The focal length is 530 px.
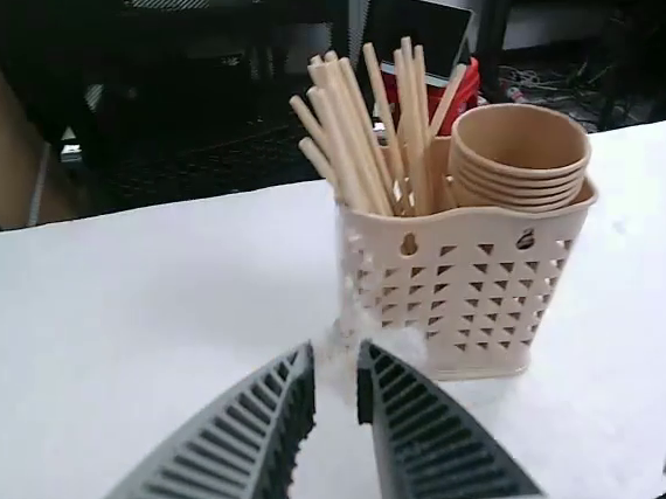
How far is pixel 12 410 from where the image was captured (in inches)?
15.47

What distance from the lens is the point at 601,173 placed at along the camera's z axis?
56.8 centimetres

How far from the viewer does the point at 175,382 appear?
0.40m

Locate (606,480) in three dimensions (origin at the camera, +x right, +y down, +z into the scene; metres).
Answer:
(0.175, 0.148, 0.333)

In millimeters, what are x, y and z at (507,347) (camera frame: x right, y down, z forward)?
(122, 69, 366)

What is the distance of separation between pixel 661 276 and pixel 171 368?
42.0 cm

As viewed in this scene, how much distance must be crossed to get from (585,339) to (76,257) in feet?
1.51

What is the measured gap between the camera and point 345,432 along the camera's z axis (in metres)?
0.35

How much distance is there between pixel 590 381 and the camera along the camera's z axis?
1.271 ft

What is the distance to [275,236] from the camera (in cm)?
51.1

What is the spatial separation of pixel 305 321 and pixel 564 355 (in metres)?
0.20

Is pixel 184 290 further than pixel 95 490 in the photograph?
Yes

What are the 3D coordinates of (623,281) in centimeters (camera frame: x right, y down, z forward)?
(25.4, 2.8, 45.7)

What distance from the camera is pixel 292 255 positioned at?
1.607 feet

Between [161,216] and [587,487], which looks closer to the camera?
[587,487]

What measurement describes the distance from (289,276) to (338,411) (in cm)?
14.3

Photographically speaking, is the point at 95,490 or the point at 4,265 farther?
the point at 4,265

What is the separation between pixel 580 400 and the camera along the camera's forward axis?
1.236 ft

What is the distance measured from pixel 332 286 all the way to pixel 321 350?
0.07 m

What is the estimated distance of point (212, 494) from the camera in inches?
3.26

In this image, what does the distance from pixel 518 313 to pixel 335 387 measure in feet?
0.45
